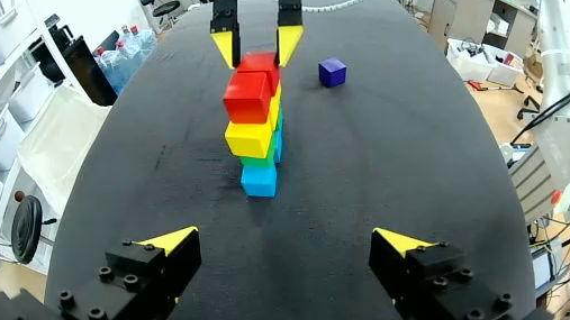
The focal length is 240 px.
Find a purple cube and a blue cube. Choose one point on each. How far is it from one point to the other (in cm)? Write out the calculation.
Purple cube: at (332, 70), depth ≈ 32.3 cm
Blue cube: at (256, 179), depth ≈ 23.0 cm
Difference in the image plane ≈ 17.1 cm
Depth difference = 32.3 - 23.0 = 9.3 cm
Straight-line distance = √(difference in the image plane² + depth difference²) = √(17.1² + 9.3²) = 19.5 cm
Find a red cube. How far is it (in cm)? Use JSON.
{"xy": [246, 98], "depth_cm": 17.4}
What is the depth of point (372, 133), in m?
0.288
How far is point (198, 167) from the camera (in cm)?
28.2
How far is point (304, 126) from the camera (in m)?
0.306
